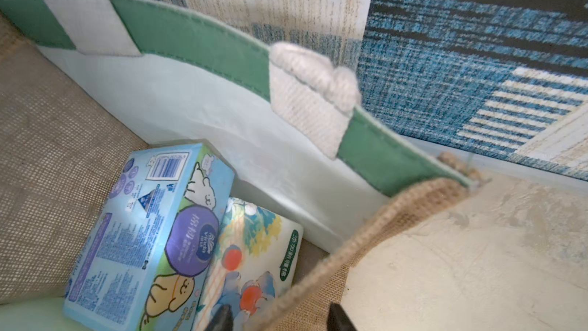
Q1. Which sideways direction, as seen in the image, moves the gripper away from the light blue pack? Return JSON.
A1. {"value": "right"}

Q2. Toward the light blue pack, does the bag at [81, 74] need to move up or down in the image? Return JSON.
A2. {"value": "down"}

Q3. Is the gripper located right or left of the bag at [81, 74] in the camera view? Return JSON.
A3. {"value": "right"}

